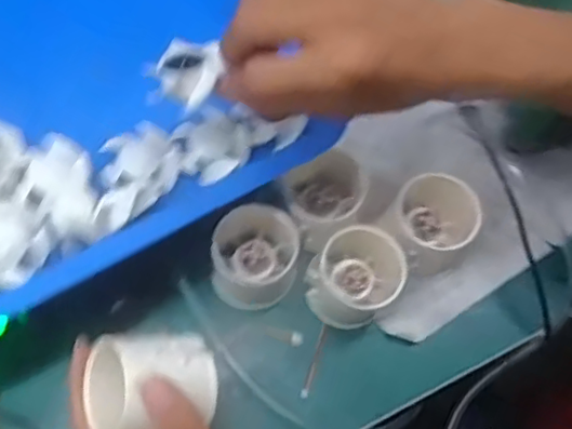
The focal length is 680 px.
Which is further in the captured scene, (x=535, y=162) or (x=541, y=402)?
(x=541, y=402)

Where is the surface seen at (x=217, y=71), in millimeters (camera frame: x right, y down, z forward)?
(-34, -71, 333)

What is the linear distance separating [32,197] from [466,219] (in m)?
0.28

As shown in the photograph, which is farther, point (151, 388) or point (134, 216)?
point (134, 216)

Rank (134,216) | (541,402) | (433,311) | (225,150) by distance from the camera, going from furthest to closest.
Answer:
1. (541,402)
2. (433,311)
3. (225,150)
4. (134,216)

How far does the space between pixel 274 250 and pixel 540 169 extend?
0.20 meters

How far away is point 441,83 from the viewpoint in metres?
0.34

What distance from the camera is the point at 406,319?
1.464ft

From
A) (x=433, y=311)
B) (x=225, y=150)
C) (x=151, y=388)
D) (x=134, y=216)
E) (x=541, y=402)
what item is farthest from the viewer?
(x=541, y=402)

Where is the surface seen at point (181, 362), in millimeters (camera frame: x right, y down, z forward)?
(-53, 75, 340)

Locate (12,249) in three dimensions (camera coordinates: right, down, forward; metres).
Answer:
(-0.146, 0.018, 0.353)

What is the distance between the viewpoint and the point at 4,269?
1.147 ft

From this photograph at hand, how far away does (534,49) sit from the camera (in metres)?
0.34

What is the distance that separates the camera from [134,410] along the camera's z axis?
0.32 metres

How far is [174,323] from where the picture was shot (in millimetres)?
459

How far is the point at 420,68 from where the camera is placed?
1.068ft

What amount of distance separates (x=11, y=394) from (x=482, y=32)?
34.1 centimetres

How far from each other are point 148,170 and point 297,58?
0.423 ft

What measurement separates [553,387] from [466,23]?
1.972 feet

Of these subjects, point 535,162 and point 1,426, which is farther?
point 535,162

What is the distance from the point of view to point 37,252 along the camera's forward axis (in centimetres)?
35.4

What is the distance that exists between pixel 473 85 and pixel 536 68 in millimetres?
31

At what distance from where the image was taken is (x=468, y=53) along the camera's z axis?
33.1 cm
